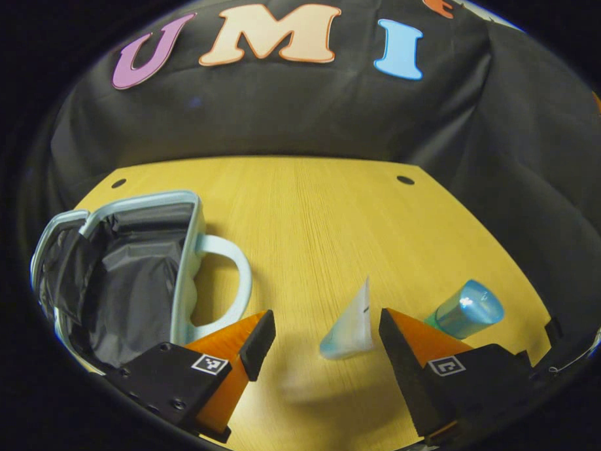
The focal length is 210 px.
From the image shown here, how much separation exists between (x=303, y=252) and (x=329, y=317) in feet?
0.37

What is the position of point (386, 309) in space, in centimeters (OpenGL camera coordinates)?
(5.9, -6.9, -12.9)

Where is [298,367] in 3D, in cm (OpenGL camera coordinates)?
(-0.8, -16.1, -16.5)

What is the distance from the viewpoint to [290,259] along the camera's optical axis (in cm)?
28.4

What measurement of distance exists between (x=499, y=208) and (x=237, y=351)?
3.213 ft

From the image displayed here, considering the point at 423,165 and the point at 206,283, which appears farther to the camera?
the point at 423,165

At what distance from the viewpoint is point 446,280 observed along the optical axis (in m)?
0.25

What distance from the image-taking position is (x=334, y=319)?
0.21 metres

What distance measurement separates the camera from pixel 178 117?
435 mm

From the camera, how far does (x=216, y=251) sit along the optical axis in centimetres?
22.7

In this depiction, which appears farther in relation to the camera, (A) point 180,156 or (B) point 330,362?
(A) point 180,156

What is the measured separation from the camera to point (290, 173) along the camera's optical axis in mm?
493

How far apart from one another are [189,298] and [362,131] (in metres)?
0.61

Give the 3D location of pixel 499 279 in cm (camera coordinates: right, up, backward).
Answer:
(36.3, -11.7, -24.1)

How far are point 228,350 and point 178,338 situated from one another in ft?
0.28

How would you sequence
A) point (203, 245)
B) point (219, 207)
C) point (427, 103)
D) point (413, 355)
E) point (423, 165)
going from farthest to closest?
point (423, 165)
point (427, 103)
point (219, 207)
point (203, 245)
point (413, 355)

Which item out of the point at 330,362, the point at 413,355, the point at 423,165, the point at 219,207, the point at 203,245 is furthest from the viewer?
the point at 423,165

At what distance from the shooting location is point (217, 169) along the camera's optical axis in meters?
0.50

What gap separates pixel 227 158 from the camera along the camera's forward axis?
1.842 feet

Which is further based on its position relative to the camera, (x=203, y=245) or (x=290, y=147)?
(x=290, y=147)

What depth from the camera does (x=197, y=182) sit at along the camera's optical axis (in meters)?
0.44

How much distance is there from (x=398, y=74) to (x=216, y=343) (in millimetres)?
708

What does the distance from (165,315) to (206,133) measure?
0.52 metres
